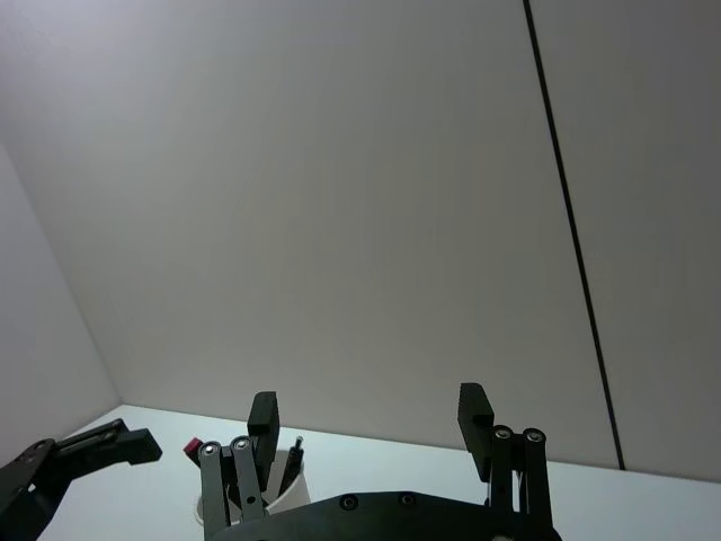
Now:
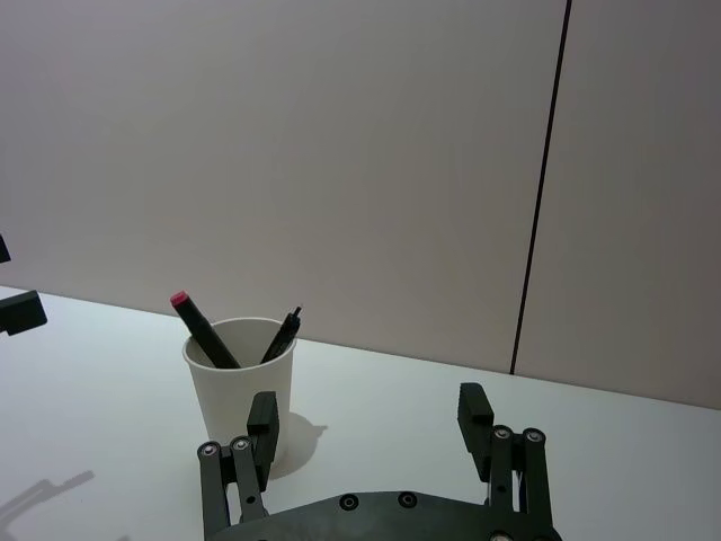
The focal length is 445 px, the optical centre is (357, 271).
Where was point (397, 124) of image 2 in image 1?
[398, 209]
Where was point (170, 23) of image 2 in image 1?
[201, 173]
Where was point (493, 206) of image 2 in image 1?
[526, 273]
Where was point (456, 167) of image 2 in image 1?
[471, 238]
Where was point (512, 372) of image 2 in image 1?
[622, 467]
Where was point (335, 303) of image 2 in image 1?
[398, 399]
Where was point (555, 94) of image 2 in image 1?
[554, 131]
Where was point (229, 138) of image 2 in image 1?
[266, 257]
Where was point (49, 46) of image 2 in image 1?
[135, 216]
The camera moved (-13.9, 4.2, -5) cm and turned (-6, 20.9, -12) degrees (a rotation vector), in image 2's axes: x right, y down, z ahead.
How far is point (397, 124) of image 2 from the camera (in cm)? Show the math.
Same point in image 1: (398, 209)
Lens distortion: small
With the camera's turn undone = (398, 209) rotated by (6, -20.9, 12) degrees = (251, 151)
Shift in x = 251 - 397 = -146 px
Pixels from centre = 251 - 357 = -106 px
Depth = (focal length * move right - pixels from centre * move ahead) / shift = (445 * (-13.9) - (-106) * (-5)) / (-146) = (-6185.5 - 530) / (-146) = -6715.5 / (-146) = 46.0 cm
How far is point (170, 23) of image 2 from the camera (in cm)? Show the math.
Same point in image 1: (201, 173)
Lens distortion: small
With the camera's turn undone = (201, 173) rotated by (6, -20.9, 12) degrees = (10, 35)
Shift in x = 10 - 170 = -160 px
Pixels from centre = 10 - 357 = -347 px
Depth = (focal length * move right - pixels from centre * move ahead) / shift = (445 * (-13.9) - (-347) * (-5)) / (-160) = (-6185.5 - 1735) / (-160) = -7920.5 / (-160) = 49.5 cm
